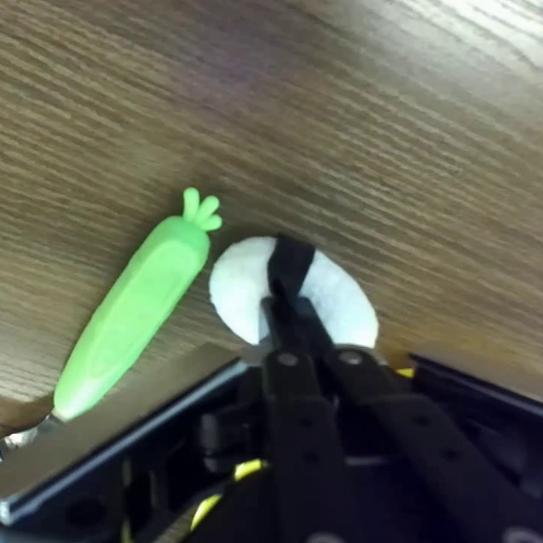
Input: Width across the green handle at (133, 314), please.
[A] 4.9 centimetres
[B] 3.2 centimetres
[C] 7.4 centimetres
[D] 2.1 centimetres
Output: D
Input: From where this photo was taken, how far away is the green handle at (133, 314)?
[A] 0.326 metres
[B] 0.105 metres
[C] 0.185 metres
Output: C
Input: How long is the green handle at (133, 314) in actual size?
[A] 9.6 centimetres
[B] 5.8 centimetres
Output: A
